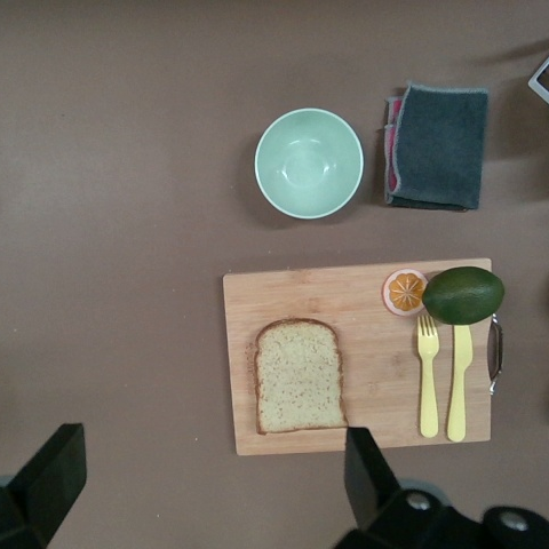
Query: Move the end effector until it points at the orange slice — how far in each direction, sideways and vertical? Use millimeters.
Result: 204 to the right; 4 up
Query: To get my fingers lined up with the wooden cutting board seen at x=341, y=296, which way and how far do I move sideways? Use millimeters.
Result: 129 to the right
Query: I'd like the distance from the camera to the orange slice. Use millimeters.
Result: 538
